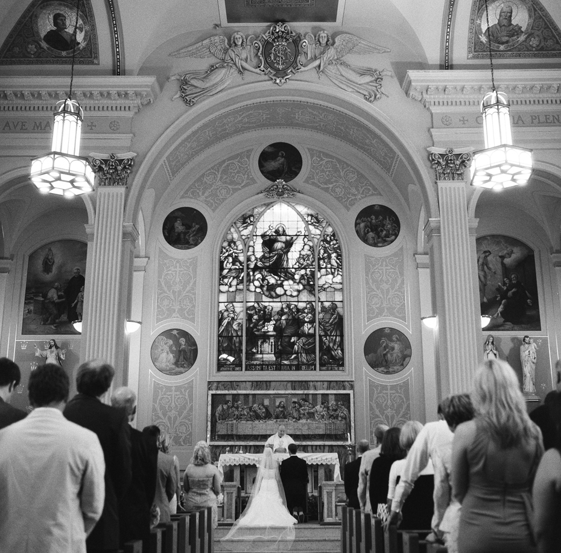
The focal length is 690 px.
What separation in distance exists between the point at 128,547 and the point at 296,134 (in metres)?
13.0

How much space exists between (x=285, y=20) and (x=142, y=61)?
284 centimetres

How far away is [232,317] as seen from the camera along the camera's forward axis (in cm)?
1580

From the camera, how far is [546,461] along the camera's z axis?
8.30 ft

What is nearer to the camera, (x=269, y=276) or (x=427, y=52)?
(x=427, y=52)

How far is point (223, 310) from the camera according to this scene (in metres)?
15.9

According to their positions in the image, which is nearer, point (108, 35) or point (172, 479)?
point (172, 479)

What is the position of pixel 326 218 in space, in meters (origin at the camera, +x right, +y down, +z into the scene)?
(1.07, -1.36, 16.27)

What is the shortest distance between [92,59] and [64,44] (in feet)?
1.92

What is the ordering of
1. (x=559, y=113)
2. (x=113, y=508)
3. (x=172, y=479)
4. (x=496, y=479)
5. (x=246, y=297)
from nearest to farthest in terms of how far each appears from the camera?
(x=496, y=479) → (x=113, y=508) → (x=172, y=479) → (x=559, y=113) → (x=246, y=297)

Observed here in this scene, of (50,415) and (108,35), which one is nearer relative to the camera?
(50,415)

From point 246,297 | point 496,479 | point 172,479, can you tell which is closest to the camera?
point 496,479

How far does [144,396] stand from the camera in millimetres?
15047

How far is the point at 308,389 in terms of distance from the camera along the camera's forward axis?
14969mm

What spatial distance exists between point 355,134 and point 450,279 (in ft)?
15.0

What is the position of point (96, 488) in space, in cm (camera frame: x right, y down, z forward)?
(-88, 101, 331)

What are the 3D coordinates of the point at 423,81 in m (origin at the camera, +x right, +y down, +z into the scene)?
(2.59, -3.53, 12.62)

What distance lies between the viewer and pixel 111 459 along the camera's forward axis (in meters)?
3.86

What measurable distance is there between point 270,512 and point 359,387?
4856mm

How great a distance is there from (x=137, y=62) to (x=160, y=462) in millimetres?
8986

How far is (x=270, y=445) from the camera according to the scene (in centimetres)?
1288

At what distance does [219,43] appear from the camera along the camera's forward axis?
13.3 meters

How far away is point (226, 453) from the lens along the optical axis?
14.4m
